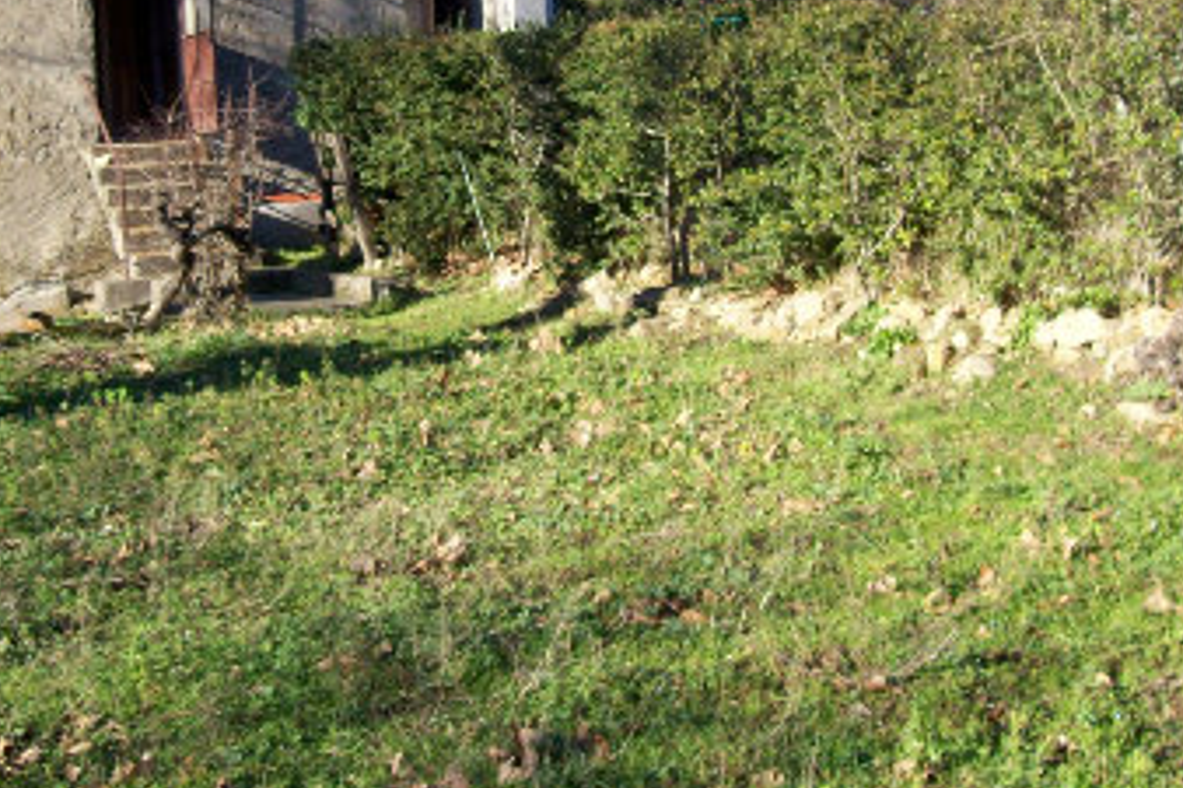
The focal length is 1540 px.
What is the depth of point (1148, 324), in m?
7.758
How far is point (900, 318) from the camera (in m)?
8.988
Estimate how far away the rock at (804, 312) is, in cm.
964.1
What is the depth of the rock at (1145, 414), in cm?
703.9
